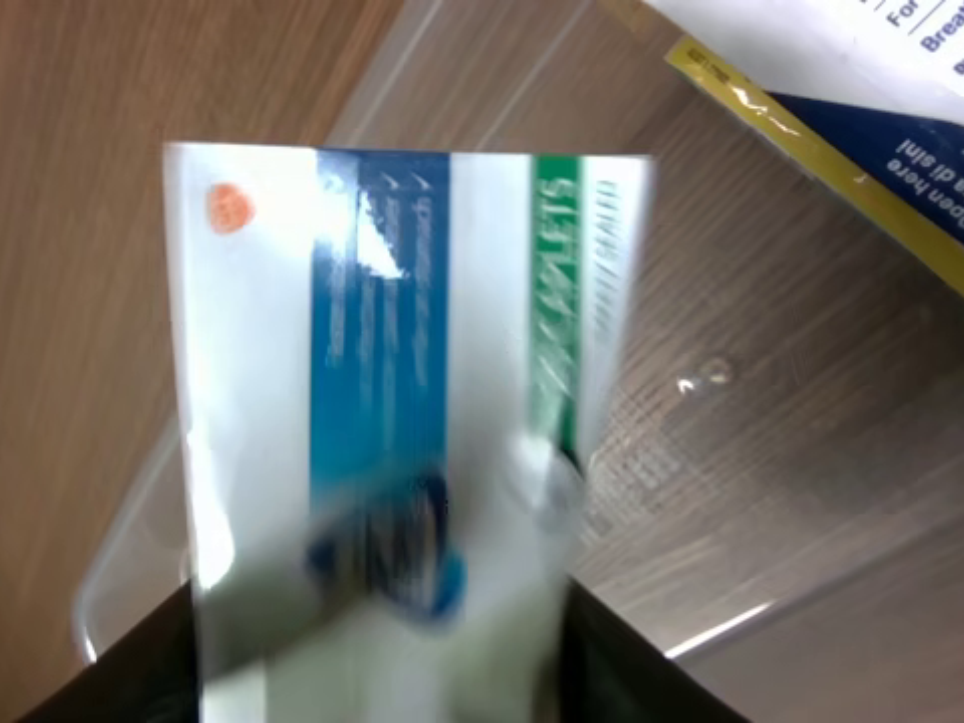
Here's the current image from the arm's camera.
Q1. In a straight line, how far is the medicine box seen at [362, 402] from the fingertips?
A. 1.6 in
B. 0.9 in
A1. A

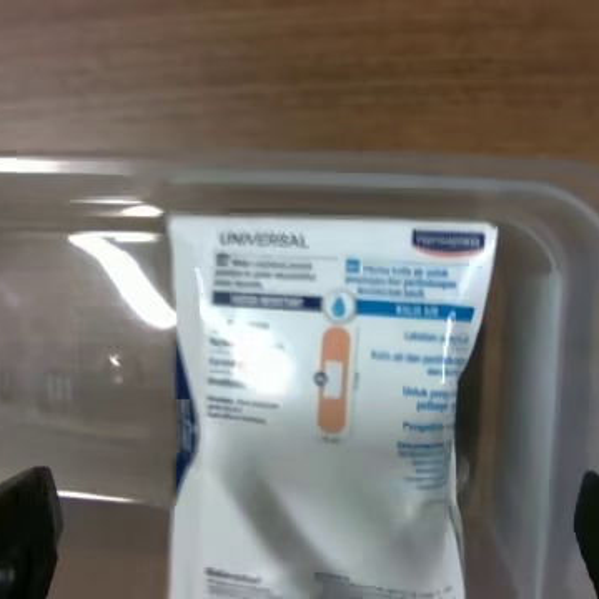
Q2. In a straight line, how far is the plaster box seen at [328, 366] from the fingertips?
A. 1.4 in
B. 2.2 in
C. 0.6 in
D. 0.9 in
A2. A

